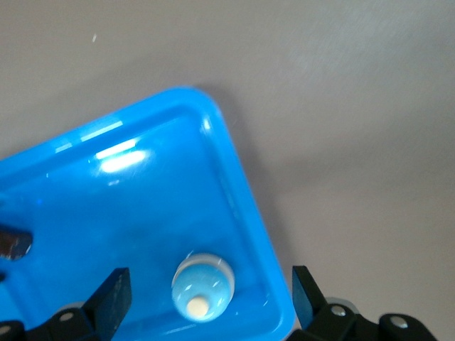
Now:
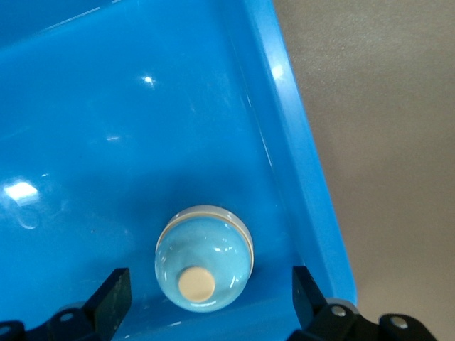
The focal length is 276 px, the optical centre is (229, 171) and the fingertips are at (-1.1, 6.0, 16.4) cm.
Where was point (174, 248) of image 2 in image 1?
[185, 283]
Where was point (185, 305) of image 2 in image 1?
[190, 318]
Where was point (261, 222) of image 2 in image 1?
[238, 262]
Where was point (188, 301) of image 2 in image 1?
[192, 316]
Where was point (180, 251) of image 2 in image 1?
[189, 285]
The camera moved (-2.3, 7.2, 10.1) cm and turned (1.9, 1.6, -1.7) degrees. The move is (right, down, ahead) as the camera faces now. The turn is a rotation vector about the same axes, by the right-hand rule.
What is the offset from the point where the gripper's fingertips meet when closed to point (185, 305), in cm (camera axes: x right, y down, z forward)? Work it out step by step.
Same point in image 1: (190, 318)
Lens distortion: small, but the shift is too small to rely on once the turn is undone
Depth by eye ~ 15.6 cm
Right of the camera = (x - centre x) * depth / focal length = (185 - 229) * 15.6 / 276 = -2.5 cm
Down from the camera = (y - centre y) * depth / focal length = (305 - 171) * 15.6 / 276 = 7.6 cm
From the fingertips = (right, down, depth) - fingertips = (-2.5, 7.6, 15.6) - (-1.1, 6.0, 16.4) = (-1.4, 1.6, -0.8) cm
Is that point where the fingertips would close? maybe
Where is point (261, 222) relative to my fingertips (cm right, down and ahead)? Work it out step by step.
Same point in image 1: (238, 262)
Lens distortion: small
Without the rotation = (238, 262) rotated by (-1.9, -1.6, 1.7) degrees = (227, 272)
Disparity in y = 272 - 222 = 50 px
Pixels from centre = 272 - 171 = 101 px
Depth = (focal length * move down - pixels from centre * move ahead) / disparity = (276 * 7.2 - 101 * 10.1) / 50 = (1987.2 - 1020.1) / 50 = 967.1 / 50 = 19.3 cm
Right of the camera = (x - centre x) * depth / focal length = (261 - 229) * 19.3 / 276 = 2.2 cm
Down from the camera = (y - centre y) * depth / focal length = (222 - 171) * 19.3 / 276 = 3.6 cm
From the fingertips = (right, down, depth) - fingertips = (2.2, 3.6, 19.3) - (-1.1, 6.0, 16.4) = (3.3, -2.4, 2.9) cm
Is that point where the fingertips would close? no
